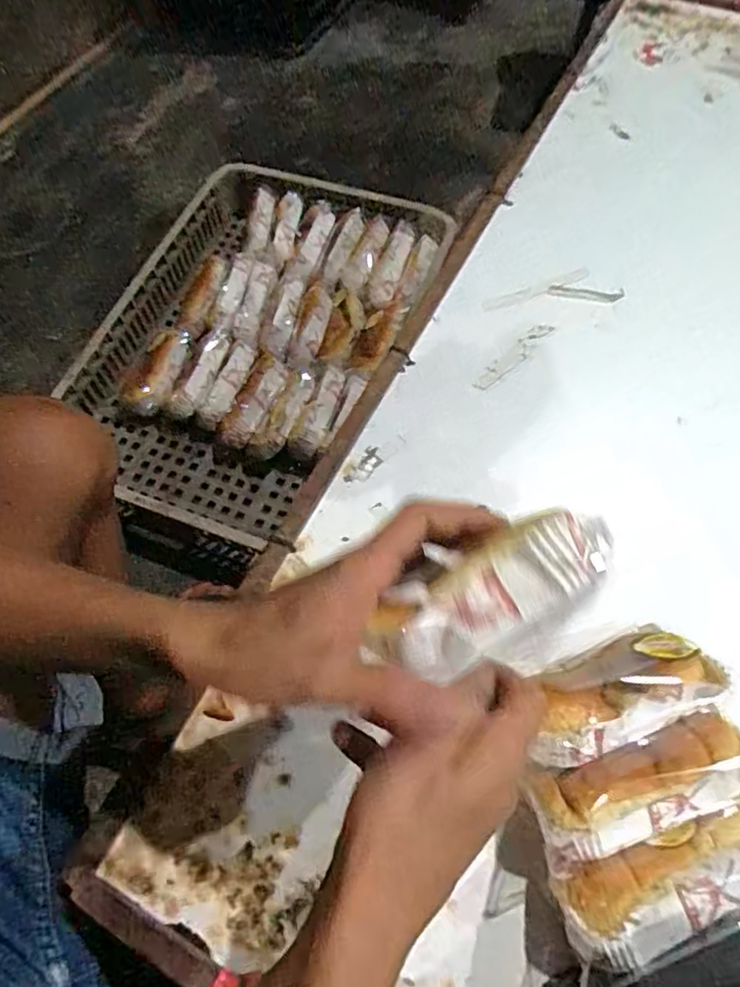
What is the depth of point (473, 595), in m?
0.241
